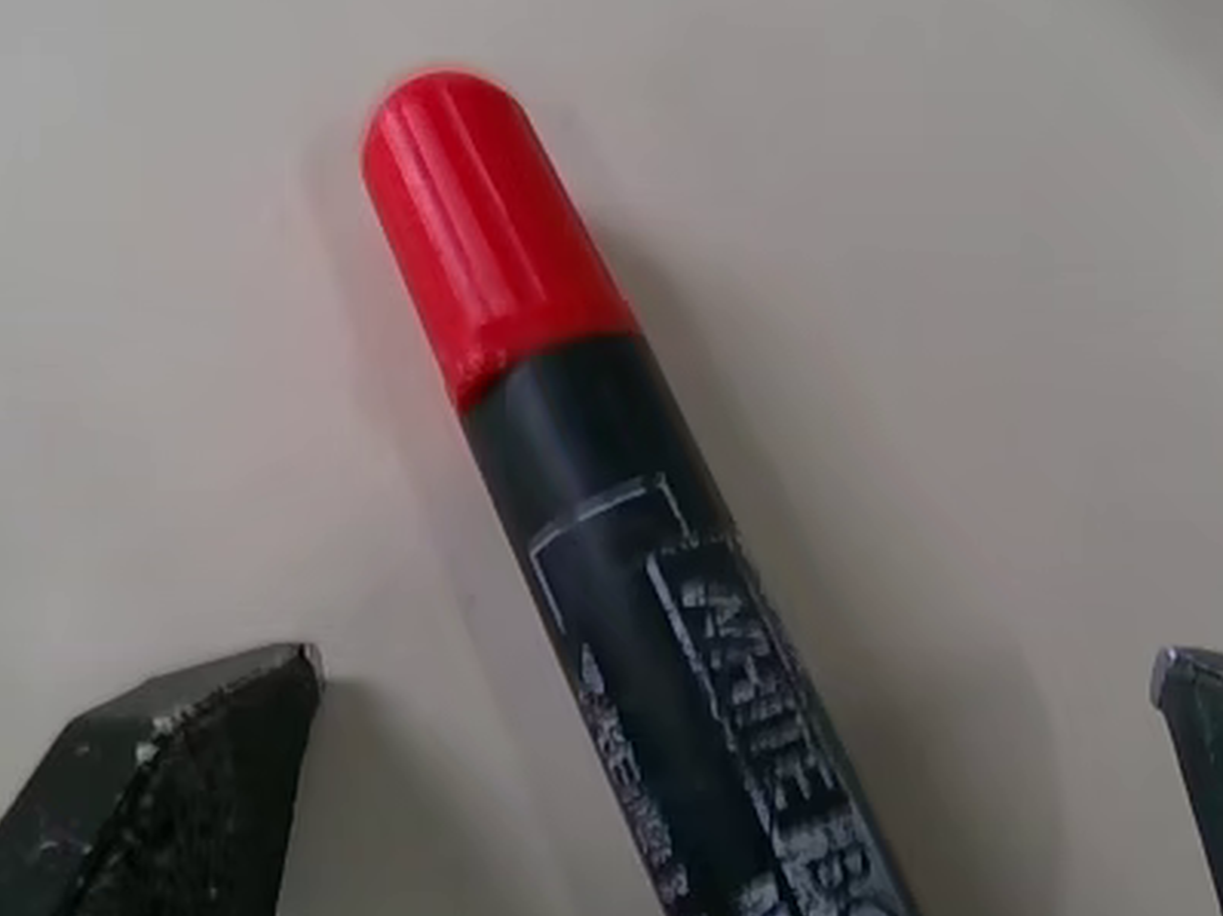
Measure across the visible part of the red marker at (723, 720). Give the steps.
True span ≈ 1.6 cm
Edge pixels: (609, 775), (808, 680)
Span in pixels = √((808 − 609)² + (775 − 680)²) = 221 px
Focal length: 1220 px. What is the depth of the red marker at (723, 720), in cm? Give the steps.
Depth = focal length × true span / span in pixels = 1220 × 1.6 / 221 = 8.8 cm
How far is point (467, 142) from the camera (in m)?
0.104
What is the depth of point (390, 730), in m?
0.101
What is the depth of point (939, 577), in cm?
11.2
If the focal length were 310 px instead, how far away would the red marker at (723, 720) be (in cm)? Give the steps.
Depth = focal length × true span / span in pixels = 310 × 1.6 / 221 = 2.2 cm
